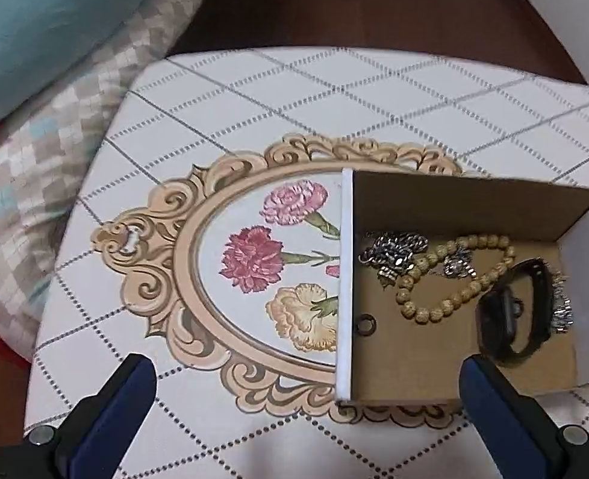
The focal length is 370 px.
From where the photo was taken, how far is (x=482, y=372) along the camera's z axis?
9.2cm

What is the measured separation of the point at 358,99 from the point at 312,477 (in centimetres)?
29.9

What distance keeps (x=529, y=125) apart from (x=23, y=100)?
1.718ft

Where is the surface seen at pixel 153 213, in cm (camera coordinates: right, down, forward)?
(-11.0, -2.0, 27.4)

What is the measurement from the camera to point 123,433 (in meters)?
0.081

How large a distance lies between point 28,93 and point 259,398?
38.4 cm

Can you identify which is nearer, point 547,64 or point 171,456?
point 171,456

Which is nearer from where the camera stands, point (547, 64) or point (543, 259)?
point (543, 259)

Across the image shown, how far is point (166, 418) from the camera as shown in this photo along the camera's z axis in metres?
0.205

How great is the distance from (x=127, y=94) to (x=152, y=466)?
13.78 inches

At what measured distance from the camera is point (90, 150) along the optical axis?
34.8 centimetres

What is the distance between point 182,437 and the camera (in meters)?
0.199

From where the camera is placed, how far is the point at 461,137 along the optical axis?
287 mm

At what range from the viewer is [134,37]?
405 millimetres

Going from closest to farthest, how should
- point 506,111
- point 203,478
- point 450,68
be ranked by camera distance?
point 203,478
point 506,111
point 450,68

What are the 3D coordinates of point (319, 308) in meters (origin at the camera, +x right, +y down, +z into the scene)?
(0.016, 0.043, 0.231)

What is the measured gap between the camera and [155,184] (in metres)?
0.287
